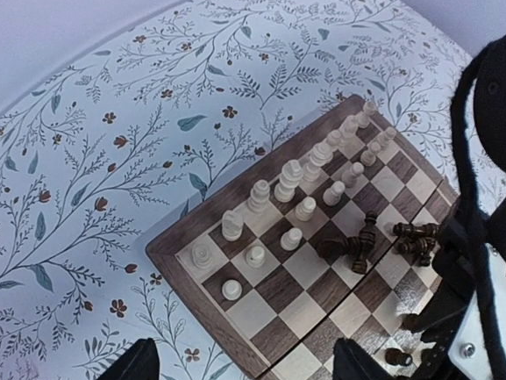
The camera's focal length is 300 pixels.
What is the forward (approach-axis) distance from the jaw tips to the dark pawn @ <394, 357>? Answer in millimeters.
71 mm

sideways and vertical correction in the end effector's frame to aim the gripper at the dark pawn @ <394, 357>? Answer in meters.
0.126 m to the right; 0.121 m down

